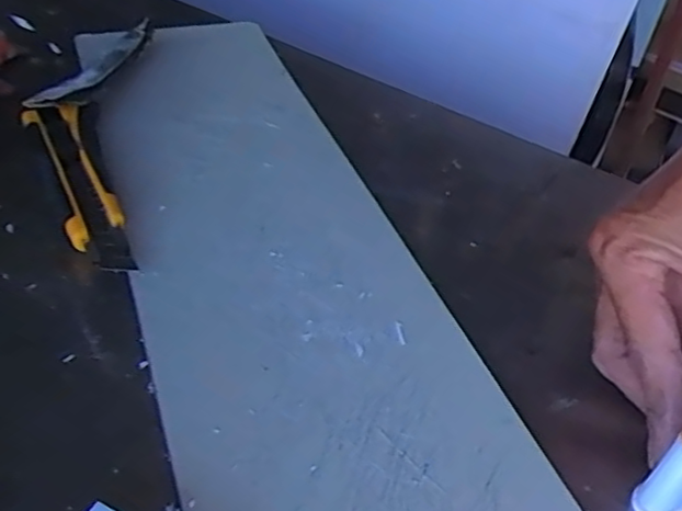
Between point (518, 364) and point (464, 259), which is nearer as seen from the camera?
point (518, 364)

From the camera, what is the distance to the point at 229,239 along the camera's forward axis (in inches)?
14.45

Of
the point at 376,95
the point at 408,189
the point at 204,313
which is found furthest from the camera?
the point at 376,95

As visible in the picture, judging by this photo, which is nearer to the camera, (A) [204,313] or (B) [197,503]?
(B) [197,503]

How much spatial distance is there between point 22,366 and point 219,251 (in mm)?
104

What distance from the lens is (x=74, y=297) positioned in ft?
1.092

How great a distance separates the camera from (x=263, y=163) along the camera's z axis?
0.421 m

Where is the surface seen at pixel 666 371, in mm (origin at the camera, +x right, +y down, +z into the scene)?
(124, 44, 277)

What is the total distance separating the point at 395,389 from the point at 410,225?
11.6cm

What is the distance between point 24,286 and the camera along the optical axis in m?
0.336

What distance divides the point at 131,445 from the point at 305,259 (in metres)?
0.128

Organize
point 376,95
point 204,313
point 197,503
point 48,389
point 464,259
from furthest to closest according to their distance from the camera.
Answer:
1. point 376,95
2. point 464,259
3. point 204,313
4. point 48,389
5. point 197,503

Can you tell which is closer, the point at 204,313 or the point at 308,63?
the point at 204,313

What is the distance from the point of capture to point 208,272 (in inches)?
13.59

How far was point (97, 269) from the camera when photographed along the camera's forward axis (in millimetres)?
338

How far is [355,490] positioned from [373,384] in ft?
0.170

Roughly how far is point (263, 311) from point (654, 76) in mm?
1192

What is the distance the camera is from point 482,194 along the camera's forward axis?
0.429m

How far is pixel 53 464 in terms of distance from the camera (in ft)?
0.883

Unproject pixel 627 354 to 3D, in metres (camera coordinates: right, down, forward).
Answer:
(0.118, 0.041, 0.298)

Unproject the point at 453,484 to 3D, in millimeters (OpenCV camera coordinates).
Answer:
(42, 86, 272)

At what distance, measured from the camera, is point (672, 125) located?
1.750 meters

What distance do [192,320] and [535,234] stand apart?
0.198 meters
